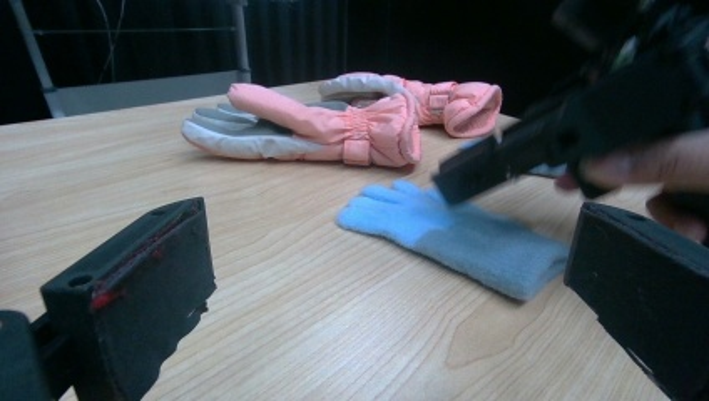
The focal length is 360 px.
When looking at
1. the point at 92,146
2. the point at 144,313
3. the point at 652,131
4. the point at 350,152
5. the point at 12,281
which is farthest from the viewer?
the point at 92,146

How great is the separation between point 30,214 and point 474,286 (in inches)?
11.08

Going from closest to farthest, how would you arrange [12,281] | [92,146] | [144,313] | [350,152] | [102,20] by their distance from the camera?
[144,313]
[12,281]
[350,152]
[92,146]
[102,20]

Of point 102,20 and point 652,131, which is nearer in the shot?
point 652,131

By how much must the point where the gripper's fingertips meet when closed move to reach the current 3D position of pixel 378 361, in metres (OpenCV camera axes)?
(0.000, 0.060, 0.038)

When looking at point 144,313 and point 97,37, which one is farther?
point 97,37

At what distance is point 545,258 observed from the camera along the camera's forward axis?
18.9 centimetres

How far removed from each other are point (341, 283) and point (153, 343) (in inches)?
4.96

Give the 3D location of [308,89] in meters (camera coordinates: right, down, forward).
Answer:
(-0.072, -0.174, 0.564)

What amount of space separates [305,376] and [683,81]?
0.190m

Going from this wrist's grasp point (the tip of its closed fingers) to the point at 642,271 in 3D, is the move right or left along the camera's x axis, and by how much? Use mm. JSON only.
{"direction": "right", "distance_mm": 42}

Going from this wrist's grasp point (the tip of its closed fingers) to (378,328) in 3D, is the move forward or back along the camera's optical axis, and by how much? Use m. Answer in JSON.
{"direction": "forward", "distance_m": 0.053}

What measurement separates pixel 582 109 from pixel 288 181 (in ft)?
0.669

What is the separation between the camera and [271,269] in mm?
198

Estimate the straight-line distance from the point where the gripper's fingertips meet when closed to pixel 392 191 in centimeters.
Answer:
14.9

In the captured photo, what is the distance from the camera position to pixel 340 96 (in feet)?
1.413

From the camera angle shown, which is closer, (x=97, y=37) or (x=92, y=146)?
(x=92, y=146)

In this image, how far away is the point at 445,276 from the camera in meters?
0.199

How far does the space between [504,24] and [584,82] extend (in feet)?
2.625

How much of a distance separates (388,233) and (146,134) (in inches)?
11.46

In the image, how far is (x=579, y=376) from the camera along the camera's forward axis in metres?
0.148

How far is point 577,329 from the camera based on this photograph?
0.555 ft

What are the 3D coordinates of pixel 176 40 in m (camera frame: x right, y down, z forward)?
(-0.795, -0.714, 1.607)

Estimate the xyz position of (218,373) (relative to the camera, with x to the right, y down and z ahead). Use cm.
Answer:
(-5.4, 6.9, 14.3)

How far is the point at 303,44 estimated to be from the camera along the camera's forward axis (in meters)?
1.750

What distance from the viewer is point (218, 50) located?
1718 mm

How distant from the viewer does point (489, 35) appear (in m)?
0.907
